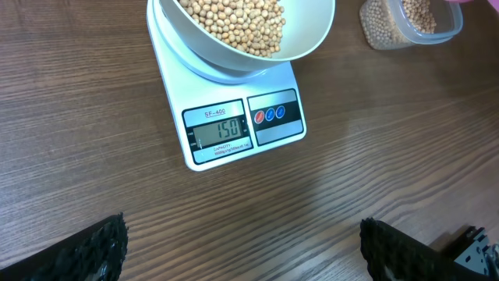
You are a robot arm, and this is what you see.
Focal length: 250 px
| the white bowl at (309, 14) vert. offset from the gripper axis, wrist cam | Up 7.5 cm |
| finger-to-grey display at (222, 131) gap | 17.4 cm |
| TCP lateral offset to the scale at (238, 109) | Left 1.3 cm |
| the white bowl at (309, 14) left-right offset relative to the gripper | Right 6.0 cm |
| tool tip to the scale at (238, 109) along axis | 18.6 cm |
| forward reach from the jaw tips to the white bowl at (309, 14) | 21.8 cm |
